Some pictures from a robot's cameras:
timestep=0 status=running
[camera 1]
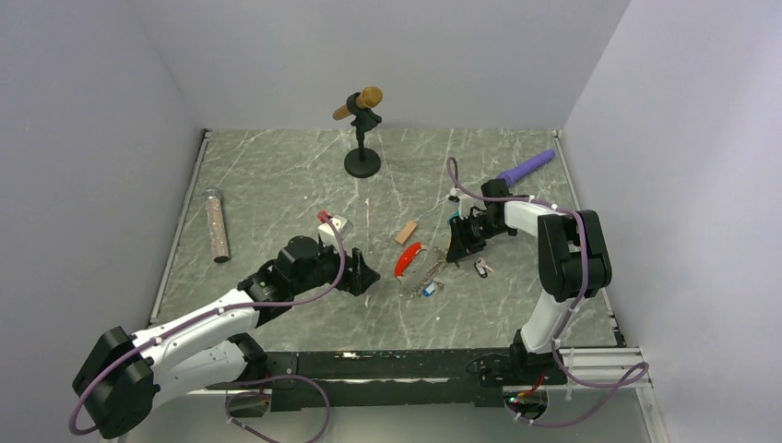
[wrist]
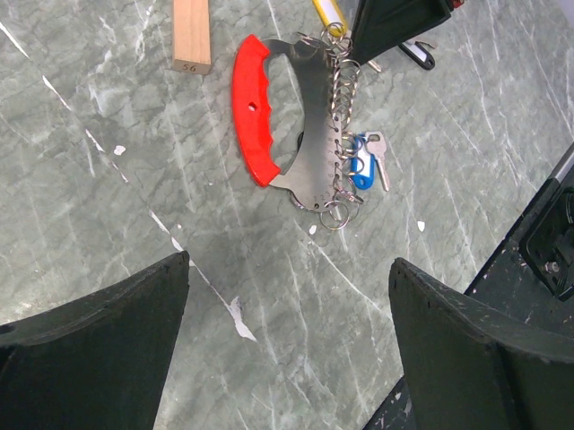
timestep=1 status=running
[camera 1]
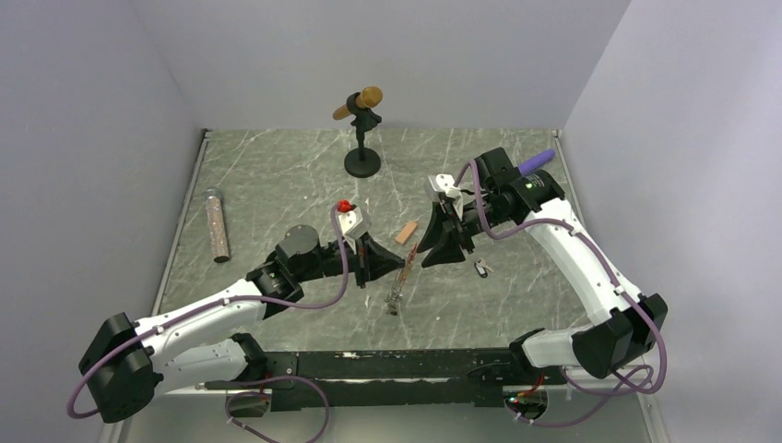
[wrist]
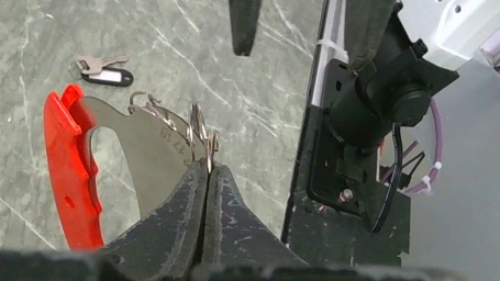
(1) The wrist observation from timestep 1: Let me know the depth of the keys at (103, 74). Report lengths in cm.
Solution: 45.1 centimeters
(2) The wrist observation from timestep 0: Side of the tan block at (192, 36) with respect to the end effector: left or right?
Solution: left
